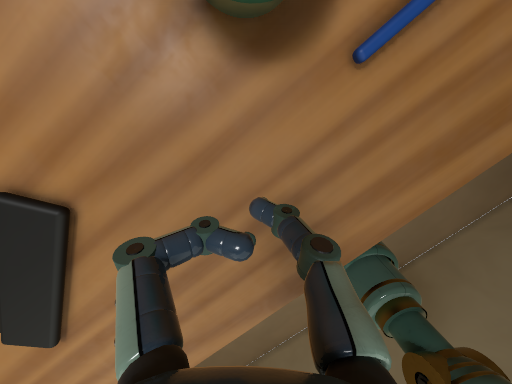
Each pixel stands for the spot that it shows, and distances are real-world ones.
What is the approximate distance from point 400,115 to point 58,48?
313 mm

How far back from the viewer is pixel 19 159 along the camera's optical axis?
16.9 cm

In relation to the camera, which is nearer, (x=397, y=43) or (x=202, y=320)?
(x=397, y=43)

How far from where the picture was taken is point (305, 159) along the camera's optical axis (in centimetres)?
20.2

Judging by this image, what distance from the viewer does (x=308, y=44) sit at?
162 mm

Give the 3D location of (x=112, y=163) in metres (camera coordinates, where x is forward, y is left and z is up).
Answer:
(0.180, 0.140, 0.028)

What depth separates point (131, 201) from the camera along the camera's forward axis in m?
0.196

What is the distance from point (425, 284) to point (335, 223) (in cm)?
173.1

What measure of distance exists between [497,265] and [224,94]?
1.983 m

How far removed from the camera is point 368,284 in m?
0.520

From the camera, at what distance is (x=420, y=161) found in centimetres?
22.0

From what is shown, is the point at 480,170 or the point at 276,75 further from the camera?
the point at 480,170

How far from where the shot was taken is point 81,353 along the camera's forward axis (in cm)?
27.3

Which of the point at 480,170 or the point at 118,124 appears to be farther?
the point at 480,170

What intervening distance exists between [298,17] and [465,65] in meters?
0.178

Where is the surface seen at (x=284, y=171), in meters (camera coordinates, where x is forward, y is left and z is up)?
(0.204, -0.032, 0.023)

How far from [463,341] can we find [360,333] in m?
1.793

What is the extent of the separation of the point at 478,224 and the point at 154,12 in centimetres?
221.4

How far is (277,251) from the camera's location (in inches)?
9.67

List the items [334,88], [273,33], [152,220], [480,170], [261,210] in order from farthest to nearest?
1. [480,170]
2. [152,220]
3. [334,88]
4. [273,33]
5. [261,210]

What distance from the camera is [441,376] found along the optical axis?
338 mm

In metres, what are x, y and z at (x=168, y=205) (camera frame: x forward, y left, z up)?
(0.203, 0.096, -0.015)

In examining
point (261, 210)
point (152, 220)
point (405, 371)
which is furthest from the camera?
point (405, 371)
